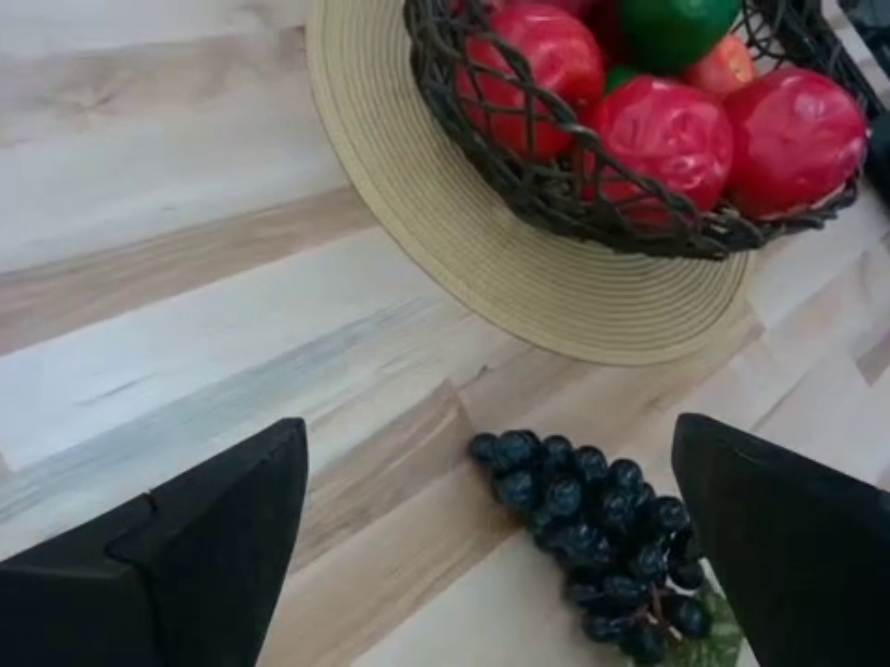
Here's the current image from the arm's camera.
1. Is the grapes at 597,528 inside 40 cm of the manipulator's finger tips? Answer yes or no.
yes
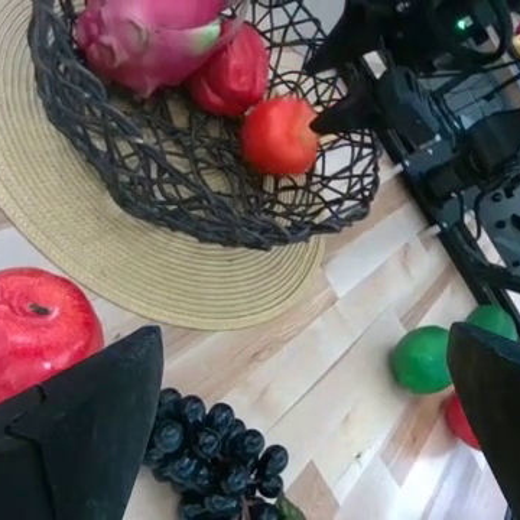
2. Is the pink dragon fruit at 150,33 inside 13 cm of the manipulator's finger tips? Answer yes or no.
no
